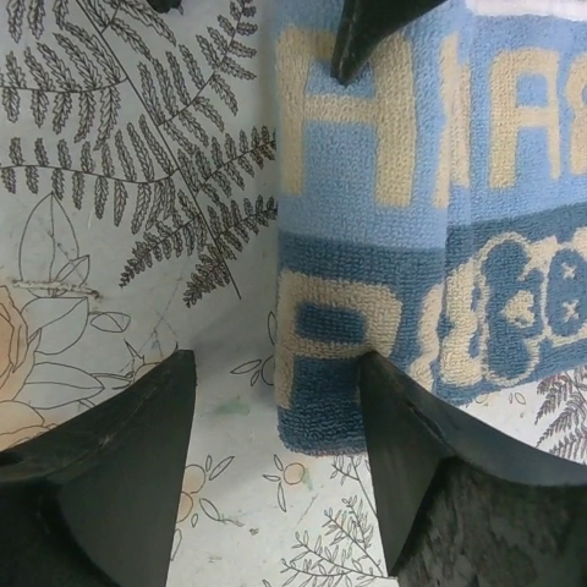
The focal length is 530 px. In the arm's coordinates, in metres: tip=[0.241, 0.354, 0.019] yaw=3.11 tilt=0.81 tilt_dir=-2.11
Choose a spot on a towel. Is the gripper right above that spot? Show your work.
Towel: at (488, 177)
Going straight down, the gripper lands at: (275, 361)
Error right in the picture ≈ 0.073 m
Error up in the picture ≈ 0.051 m
Picture right, in the arm's axes = (cos(yaw), sin(yaw)) = (cos(3.11), sin(3.11)) = (-1.000, 0.032)
Picture up, in the arm's axes = (-sin(yaw), cos(yaw)) = (-0.032, -1.000)
Move = error right × picture right + error up × picture up = 0.073 × (-1.000, 0.032) + 0.051 × (-0.032, -1.000) = (-0.075, -0.049) m
Target = tip + move = (0.241, 0.354) + (-0.075, -0.049) = (0.166, 0.305) m
Length of the move = √((-0.075)² + (-0.049)²) = 0.090 m
Lined up (within 0.02 m)? 0.090 ≥ 0.02, so no
